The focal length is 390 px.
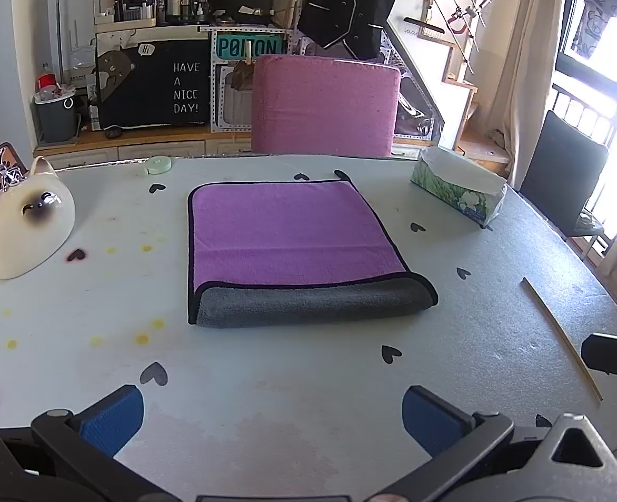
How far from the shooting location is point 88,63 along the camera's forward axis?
1926 mm

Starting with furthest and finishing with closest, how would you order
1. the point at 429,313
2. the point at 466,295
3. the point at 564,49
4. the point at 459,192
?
the point at 564,49 > the point at 459,192 > the point at 466,295 > the point at 429,313

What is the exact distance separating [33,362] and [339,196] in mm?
515

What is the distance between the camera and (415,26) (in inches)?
73.45

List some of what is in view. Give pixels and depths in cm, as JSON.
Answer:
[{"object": "towel", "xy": [295, 240], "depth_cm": 54.4}]

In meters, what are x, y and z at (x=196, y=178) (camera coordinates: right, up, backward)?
(-0.192, 0.129, -0.657)

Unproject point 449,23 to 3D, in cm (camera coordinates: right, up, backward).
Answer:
(83.5, 133.3, -190.7)

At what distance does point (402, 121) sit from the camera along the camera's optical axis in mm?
2289

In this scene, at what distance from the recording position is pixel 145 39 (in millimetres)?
1655

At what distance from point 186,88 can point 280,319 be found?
1.828 meters

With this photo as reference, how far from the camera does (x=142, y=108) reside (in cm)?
188.6

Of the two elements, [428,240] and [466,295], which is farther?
[428,240]

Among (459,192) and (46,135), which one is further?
(46,135)

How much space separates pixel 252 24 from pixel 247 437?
210.0 centimetres

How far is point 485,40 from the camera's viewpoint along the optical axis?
95.85 inches

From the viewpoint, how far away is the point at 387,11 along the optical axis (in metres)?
1.743

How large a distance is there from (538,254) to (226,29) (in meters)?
1.713

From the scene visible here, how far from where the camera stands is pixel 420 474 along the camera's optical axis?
68 mm
